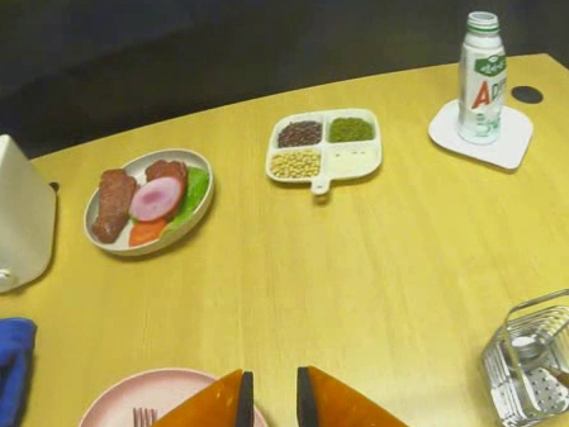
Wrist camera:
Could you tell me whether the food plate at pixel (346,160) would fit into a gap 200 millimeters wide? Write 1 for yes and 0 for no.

1

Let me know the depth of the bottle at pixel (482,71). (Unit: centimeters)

43.6

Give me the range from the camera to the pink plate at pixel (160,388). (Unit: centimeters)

33.9

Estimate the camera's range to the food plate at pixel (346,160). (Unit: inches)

21.2

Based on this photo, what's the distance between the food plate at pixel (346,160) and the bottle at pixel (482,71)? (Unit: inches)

8.9

